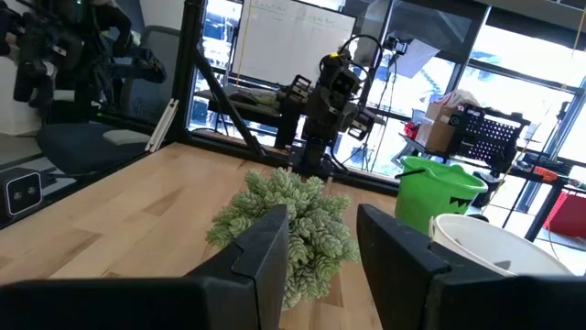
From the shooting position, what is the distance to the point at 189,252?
0.379 m

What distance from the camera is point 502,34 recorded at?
356.3 centimetres

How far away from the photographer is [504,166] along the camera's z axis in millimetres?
2292

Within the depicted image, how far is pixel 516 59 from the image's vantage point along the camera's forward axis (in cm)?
362.0

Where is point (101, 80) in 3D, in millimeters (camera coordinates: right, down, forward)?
(-492, -213, 734)

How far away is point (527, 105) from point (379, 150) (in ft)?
6.565

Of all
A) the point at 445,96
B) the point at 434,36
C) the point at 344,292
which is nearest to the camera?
the point at 344,292

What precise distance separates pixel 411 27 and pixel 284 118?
302.2cm

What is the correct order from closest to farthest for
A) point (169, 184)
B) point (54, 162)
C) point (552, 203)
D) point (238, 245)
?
1. point (238, 245)
2. point (169, 184)
3. point (54, 162)
4. point (552, 203)

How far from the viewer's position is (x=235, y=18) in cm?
303.5

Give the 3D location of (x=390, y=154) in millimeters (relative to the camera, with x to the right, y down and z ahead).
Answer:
(1120, -132, 3587)

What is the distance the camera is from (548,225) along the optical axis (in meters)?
3.495

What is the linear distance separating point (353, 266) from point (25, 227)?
1.392 ft

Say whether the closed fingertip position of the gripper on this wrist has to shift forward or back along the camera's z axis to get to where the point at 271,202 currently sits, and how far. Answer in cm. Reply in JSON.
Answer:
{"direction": "forward", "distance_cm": 17.8}

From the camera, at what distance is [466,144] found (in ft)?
7.405

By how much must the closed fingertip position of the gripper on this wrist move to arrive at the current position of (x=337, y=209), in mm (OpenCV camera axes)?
(33, 30, 217)

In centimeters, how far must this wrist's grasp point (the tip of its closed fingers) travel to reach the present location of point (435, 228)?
30.5

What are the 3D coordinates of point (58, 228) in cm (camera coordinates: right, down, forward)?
(-29.3, 7.7, 35.8)

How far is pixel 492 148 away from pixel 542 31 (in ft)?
8.013

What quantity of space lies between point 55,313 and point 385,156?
3.726 m

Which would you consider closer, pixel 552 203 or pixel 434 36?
pixel 552 203

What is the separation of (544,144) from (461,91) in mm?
1922

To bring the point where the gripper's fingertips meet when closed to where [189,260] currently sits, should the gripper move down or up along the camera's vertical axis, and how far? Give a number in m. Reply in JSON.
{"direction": "down", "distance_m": 0.099}

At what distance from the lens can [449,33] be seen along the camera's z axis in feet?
11.578

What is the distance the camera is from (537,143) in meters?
3.459

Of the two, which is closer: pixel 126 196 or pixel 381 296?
pixel 381 296

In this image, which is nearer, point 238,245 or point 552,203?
point 238,245
